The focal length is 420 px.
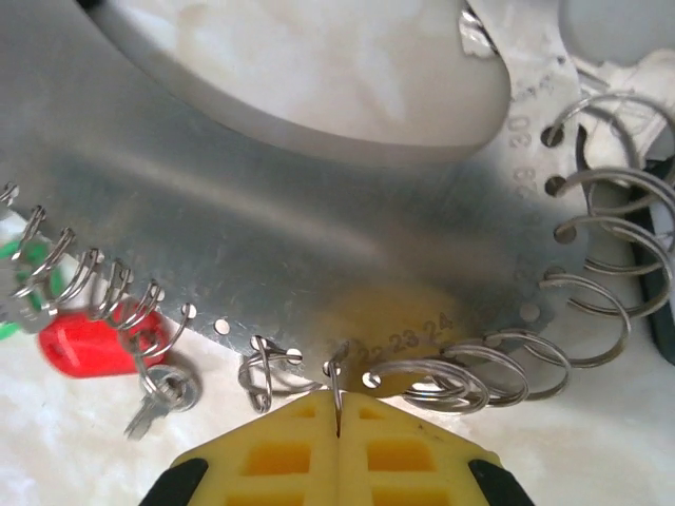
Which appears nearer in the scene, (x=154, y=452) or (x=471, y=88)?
(x=471, y=88)

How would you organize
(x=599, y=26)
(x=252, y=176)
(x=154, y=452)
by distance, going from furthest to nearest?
(x=154, y=452) → (x=252, y=176) → (x=599, y=26)

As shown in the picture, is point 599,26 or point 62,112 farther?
point 62,112

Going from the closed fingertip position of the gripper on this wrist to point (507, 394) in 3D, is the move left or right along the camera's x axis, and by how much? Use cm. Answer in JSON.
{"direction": "right", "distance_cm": 4.0}

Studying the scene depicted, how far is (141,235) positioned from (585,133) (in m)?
0.105

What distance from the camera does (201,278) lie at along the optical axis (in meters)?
0.107

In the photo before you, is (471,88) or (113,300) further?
(113,300)

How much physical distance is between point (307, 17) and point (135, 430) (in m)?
0.136

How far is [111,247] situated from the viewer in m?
0.110

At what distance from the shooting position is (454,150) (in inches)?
3.54

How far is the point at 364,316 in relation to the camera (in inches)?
3.92

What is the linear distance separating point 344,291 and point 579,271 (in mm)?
51

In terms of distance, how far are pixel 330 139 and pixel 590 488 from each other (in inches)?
4.23

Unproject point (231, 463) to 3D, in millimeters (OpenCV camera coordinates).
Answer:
(-16, 31, 63)

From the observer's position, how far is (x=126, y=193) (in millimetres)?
105

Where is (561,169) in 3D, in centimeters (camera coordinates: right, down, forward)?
(4.5, -1.8, 8.3)

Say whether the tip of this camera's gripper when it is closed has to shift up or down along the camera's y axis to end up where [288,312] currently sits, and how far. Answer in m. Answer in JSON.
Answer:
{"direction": "up", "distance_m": 0.022}

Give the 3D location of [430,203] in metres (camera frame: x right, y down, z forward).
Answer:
(0.020, -0.012, 0.091)

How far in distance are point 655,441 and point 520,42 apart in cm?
9.5

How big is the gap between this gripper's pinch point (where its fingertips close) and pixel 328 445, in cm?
2.6

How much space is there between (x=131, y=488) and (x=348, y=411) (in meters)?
0.115

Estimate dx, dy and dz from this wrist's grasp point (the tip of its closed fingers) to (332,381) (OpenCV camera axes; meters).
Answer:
(-0.002, -0.005, 0.010)

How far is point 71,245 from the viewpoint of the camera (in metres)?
0.113

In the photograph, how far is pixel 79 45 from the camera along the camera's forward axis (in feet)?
0.325

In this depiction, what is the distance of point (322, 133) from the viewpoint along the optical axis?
9.6 cm

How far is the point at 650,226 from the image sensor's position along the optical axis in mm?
83

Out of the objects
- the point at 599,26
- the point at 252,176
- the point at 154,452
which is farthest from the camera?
the point at 154,452
